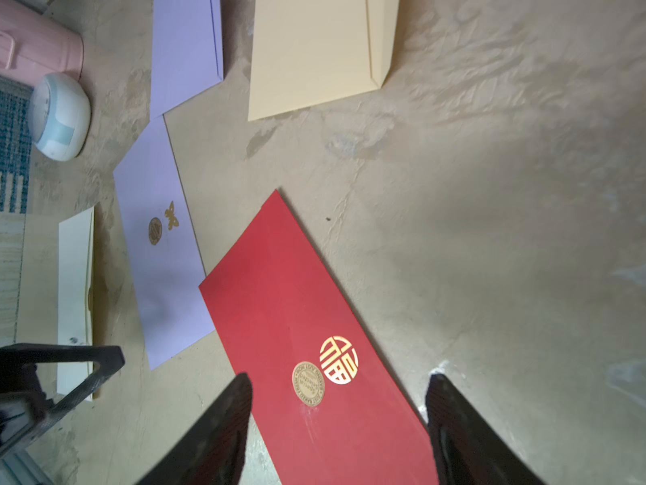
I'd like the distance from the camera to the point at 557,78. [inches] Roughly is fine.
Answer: 4
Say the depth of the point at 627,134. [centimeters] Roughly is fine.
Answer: 10
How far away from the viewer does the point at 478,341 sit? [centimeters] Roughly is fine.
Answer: 13
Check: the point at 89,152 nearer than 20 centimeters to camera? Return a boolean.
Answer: False
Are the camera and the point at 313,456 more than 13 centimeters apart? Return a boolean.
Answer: True
